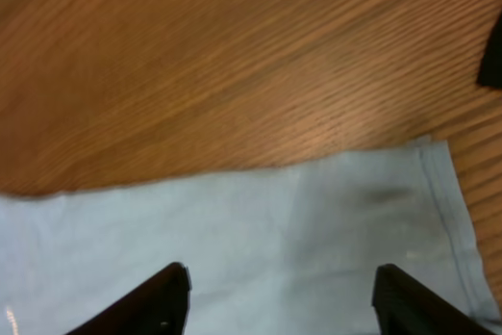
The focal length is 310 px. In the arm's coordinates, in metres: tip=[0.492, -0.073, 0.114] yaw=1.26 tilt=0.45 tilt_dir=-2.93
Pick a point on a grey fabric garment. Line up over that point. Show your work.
Grey fabric garment: at (282, 235)
Spot straight below the gripper: (323, 210)
Error right in the picture ≈ -0.028 m
Error up in the picture ≈ -0.018 m
Picture right, in the arm's axes = (cos(yaw), sin(yaw)) = (cos(1.26), sin(1.26)) = (0.306, 0.952)
Picture up, in the arm's axes = (-sin(yaw), cos(yaw)) = (-0.952, 0.306)
Move = error right * picture right + error up * picture up = -0.028 * (0.306, 0.952) + (-0.018) * (-0.952, 0.306) = (0.009, -0.032) m
Target = tip + move = (0.492, -0.073) + (0.009, -0.032) = (0.501, -0.105) m
Length of the move = sqrt(0.009^2 + (-0.032)^2) = 0.033 m
Lined up before the move (within 0.02 m)? 0.033 >= 0.02, so no
